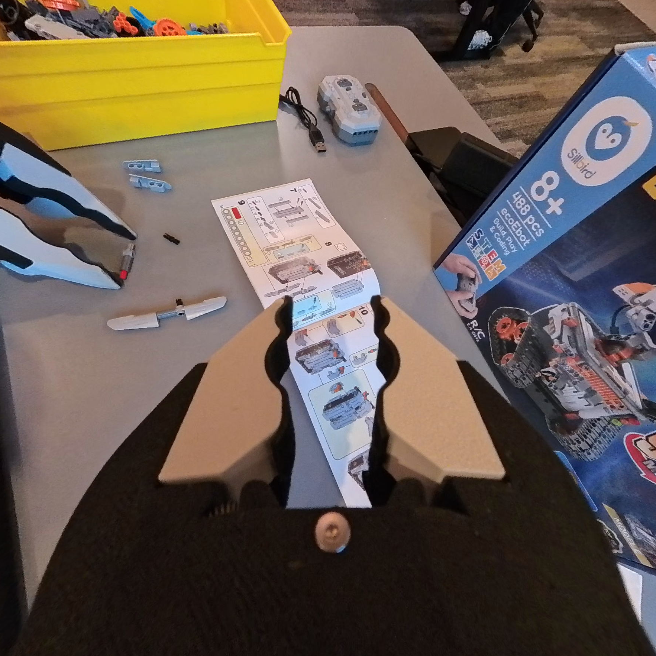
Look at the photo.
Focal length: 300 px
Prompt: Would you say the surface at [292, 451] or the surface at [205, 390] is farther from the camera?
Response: My answer is the surface at [292, 451].

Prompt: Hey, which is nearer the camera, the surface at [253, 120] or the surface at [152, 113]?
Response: The surface at [152, 113] is nearer.

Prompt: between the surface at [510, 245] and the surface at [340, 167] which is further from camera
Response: The surface at [340, 167] sits farther back.

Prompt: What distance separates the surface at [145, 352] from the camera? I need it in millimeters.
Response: It's 273 mm away.

